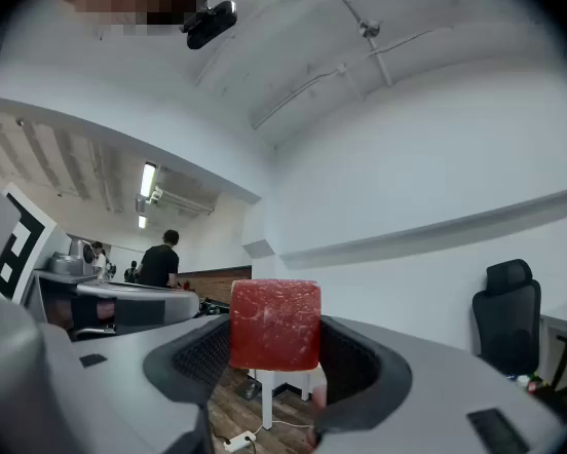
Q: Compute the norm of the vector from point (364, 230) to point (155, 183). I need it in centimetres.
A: Approximately 331.2 cm.
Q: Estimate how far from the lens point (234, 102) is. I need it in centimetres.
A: 163.4 cm from the camera.
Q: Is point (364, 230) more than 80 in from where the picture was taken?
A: no
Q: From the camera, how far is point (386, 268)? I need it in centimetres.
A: I'd estimate 100.7 cm.
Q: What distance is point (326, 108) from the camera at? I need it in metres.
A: Roughly 1.631 m.
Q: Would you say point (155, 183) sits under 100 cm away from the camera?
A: no
